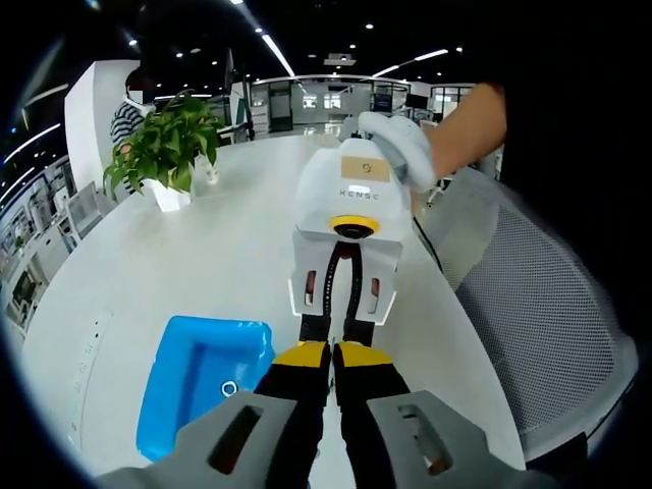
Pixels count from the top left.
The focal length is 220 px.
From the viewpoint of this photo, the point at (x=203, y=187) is 65.4 centimeters away.
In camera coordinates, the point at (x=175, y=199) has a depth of 50.7 centimeters.
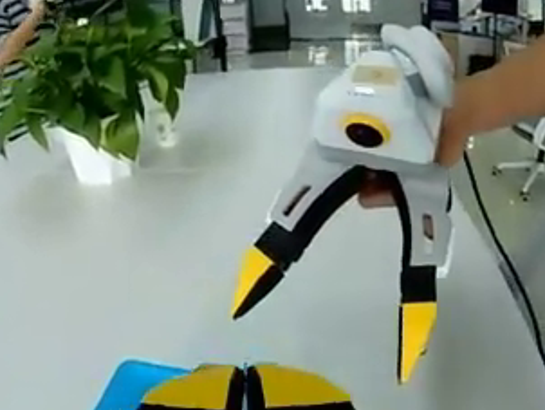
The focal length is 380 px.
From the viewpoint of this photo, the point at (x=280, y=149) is 76.7 centimeters away.
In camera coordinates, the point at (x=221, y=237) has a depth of 49.4 centimeters.
